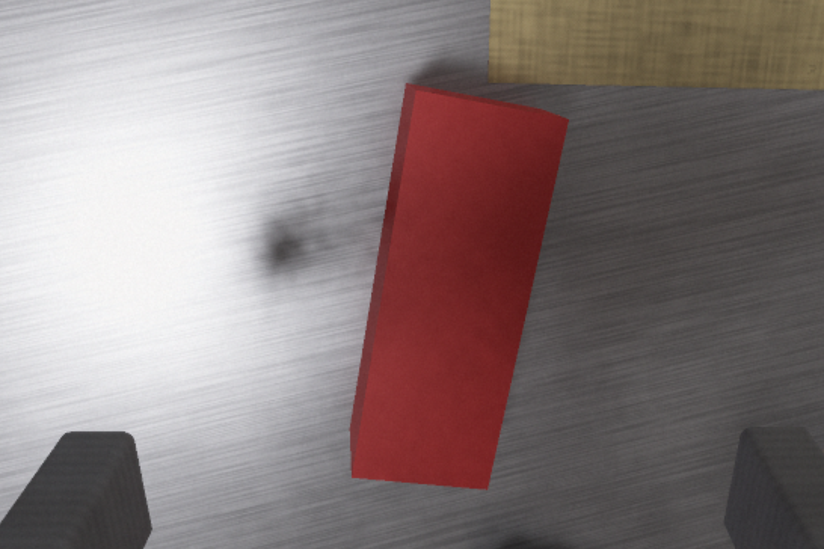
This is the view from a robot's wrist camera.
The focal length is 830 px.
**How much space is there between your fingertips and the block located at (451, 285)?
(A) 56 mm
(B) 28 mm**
(A)

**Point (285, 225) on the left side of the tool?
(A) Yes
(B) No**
(A)

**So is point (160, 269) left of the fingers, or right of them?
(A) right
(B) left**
(B)

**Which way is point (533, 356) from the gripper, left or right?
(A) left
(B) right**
(B)

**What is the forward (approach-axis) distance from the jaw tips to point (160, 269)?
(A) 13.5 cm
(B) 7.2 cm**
(B)

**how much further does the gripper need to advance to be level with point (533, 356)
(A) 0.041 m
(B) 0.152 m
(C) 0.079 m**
(C)

